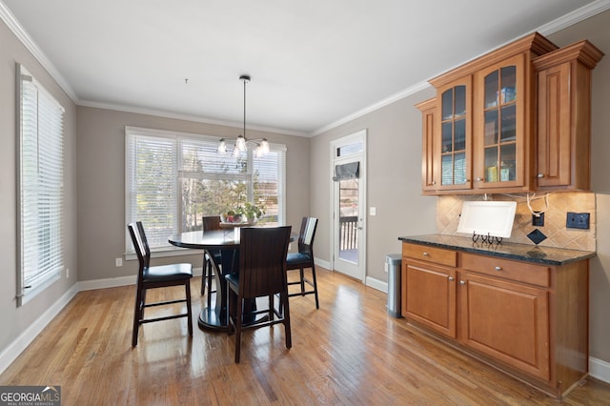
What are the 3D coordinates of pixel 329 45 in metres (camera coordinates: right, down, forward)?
(0.22, -1.46, 2.65)

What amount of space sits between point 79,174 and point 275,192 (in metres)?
3.01

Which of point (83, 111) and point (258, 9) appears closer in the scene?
point (258, 9)

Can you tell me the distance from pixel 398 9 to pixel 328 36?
0.62 m

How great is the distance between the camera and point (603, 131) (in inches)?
81.4

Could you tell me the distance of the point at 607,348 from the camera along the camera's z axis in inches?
80.1

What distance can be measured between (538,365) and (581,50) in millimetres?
2136

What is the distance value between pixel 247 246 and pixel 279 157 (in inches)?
137

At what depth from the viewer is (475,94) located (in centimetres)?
248

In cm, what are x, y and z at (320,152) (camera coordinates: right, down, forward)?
(30, -97, 555)

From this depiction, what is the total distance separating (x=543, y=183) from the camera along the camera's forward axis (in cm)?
215

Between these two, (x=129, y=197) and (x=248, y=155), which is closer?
(x=129, y=197)

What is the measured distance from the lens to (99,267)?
415 cm

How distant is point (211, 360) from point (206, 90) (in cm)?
308

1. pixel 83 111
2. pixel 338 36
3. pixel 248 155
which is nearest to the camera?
pixel 338 36

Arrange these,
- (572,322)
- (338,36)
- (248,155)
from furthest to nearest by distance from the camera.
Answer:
(248,155)
(338,36)
(572,322)

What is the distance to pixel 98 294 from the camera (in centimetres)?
387

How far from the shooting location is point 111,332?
9.11ft

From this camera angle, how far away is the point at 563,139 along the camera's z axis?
80.4 inches

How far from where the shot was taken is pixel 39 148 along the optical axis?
282cm

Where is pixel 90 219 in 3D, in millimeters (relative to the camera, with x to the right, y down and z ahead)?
(-3078, 239, 4105)

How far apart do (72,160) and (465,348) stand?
16.5ft

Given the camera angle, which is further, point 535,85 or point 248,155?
point 248,155
